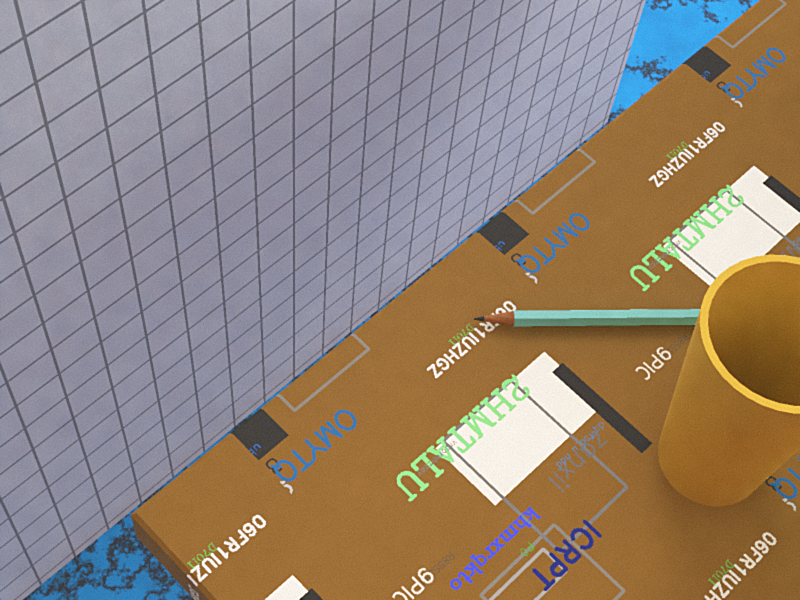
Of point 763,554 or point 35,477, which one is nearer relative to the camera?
point 763,554

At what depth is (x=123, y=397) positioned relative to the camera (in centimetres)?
124.0

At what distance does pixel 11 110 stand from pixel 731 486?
1.620 feet

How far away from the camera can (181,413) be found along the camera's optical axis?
135.9 centimetres

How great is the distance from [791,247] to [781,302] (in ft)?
0.420

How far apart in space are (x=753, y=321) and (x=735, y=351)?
0.073 feet

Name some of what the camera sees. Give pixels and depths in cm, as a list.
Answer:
- cup [718,412]: 53.0 cm

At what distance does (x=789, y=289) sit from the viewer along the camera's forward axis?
21.54 inches

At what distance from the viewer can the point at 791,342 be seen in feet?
1.865

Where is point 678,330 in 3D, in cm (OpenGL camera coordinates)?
(12.6, -1.4, -64.8)

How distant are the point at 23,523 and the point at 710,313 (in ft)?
2.863

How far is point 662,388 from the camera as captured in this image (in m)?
0.633

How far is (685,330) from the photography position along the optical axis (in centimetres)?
64.9

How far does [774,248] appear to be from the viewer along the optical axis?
0.674 meters

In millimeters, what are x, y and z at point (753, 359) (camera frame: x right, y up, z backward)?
(145, -24, -588)

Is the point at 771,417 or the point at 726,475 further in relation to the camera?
the point at 726,475

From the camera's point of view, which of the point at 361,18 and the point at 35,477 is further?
the point at 35,477

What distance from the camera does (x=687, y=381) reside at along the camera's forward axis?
54.6 centimetres
